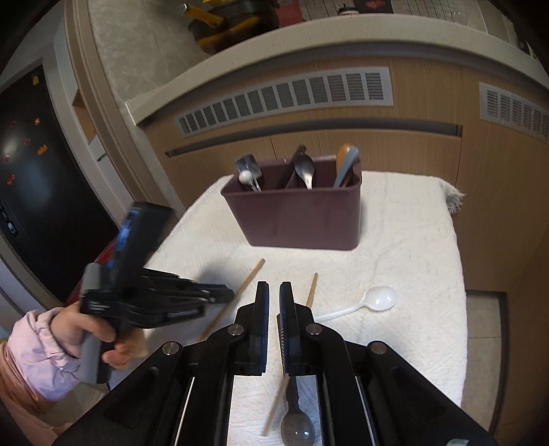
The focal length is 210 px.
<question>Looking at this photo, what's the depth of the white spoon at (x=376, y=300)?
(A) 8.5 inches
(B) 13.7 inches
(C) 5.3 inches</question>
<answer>(A) 8.5 inches</answer>
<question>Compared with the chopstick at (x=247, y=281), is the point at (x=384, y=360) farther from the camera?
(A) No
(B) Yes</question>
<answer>(A) No</answer>
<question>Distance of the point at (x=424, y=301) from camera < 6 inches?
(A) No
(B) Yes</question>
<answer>(A) No</answer>
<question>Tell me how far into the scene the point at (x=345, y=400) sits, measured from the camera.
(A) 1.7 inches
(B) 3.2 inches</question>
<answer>(A) 1.7 inches</answer>
